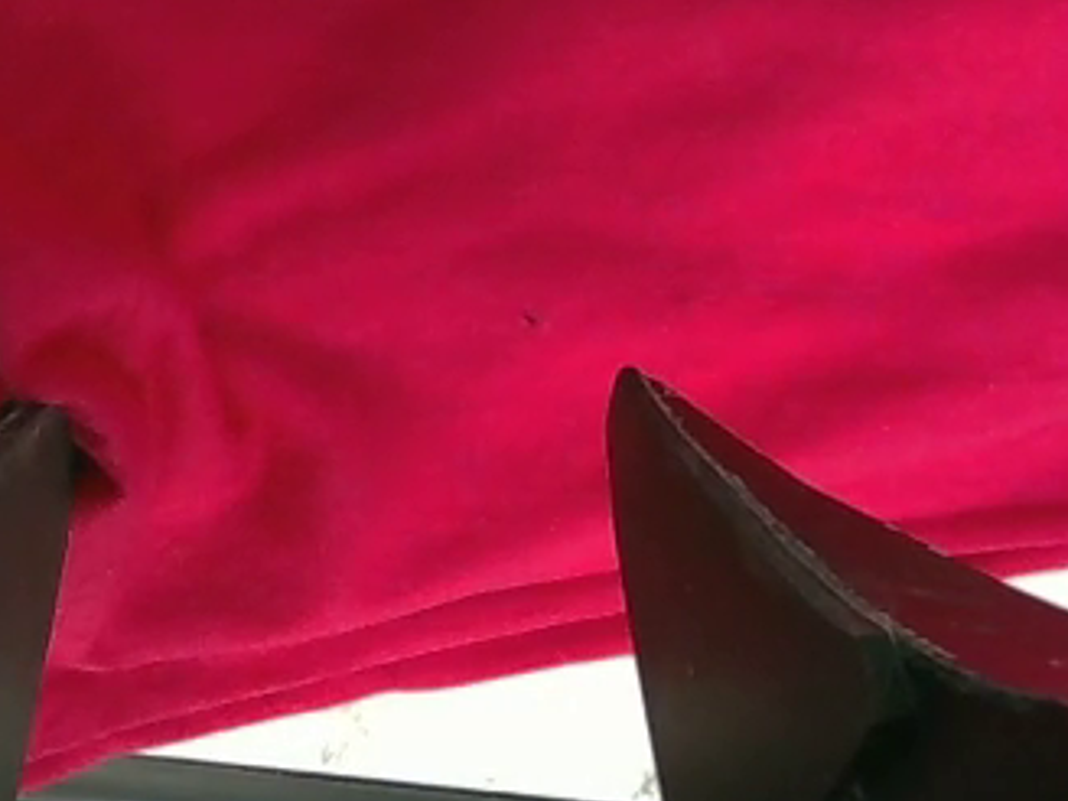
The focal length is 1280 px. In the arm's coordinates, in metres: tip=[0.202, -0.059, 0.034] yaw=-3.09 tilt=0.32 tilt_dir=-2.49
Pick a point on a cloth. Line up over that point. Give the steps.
Cloth: at (310, 180)
Going straight down, the gripper lands at: (290, 292)
Offset right in the image ~ 0.003 m
Offset up in the image ~ 0.018 m
Image right, in the arm's axes = (cos(yaw), sin(yaw)) = (cos(-3.09), sin(-3.09)) = (-0.999, -0.052)
Image up, in the arm's axes = (-sin(yaw), cos(yaw)) = (0.052, -0.999)
Move = offset right * image right + offset up * image up = 0.003 * (-0.999, -0.052) + 0.018 * (0.052, -0.999) = (-0.002, -0.018) m
Target = tip + move = (0.202, -0.059) + (-0.002, -0.018) = (0.200, -0.077) m
Length of the move = sqrt((-0.002)**2 + (-0.018)**2) = 0.018 m
Lined up already (within 0.02 m)? 0.018 < 0.02, so yes
